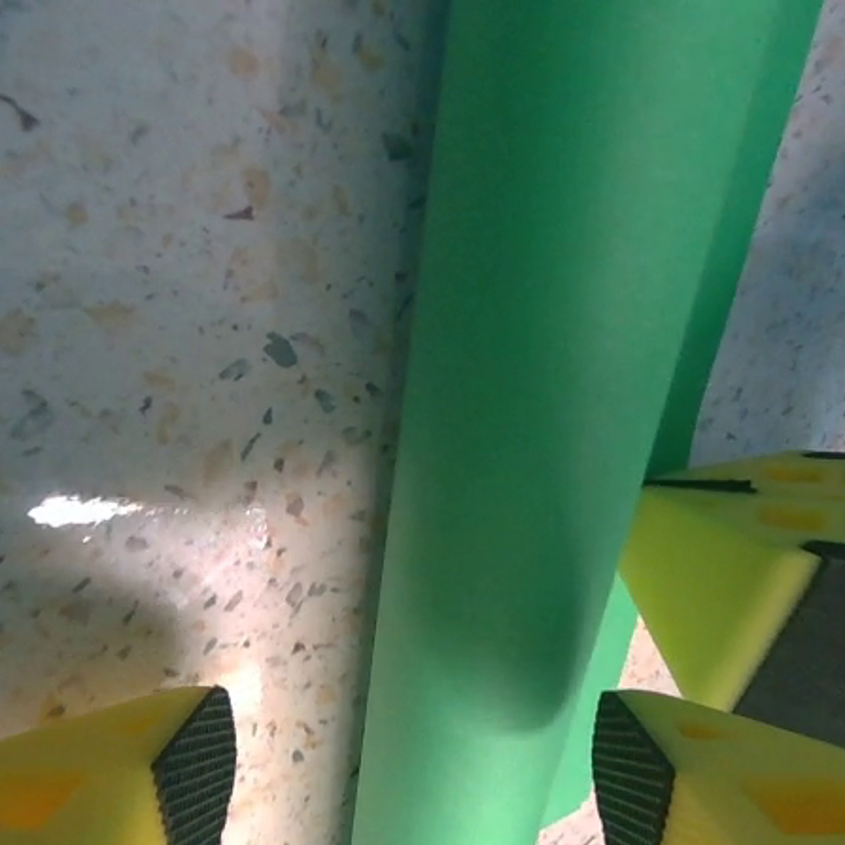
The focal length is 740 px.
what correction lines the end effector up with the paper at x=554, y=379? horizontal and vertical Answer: right: 0.015 m and up: 0.045 m
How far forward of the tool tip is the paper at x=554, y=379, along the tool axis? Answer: 0.005 m
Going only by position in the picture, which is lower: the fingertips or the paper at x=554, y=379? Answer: the fingertips
